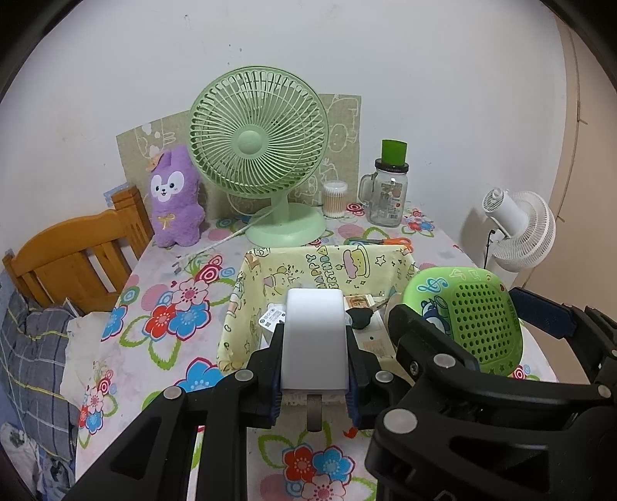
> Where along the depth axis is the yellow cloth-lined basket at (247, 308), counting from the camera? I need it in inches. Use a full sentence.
The yellow cloth-lined basket at (247, 308) appears at a camera distance of 9.4in.
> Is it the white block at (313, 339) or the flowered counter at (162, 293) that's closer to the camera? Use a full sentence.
Depth-wise, of the white block at (313, 339) and the flowered counter at (162, 293), the nearer is the white block.
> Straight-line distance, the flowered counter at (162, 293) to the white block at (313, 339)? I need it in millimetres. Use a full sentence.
The actual distance between the flowered counter at (162, 293) and the white block at (313, 339) is close to 381mm.
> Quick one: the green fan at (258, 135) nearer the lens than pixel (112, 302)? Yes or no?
Yes
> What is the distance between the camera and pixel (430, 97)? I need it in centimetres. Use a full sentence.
The estimated depth of pixel (430, 97) from the camera is 44.0cm.
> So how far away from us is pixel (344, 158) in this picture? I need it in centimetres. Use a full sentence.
Relative to the camera, pixel (344, 158) sits at a depth of 53.2cm.
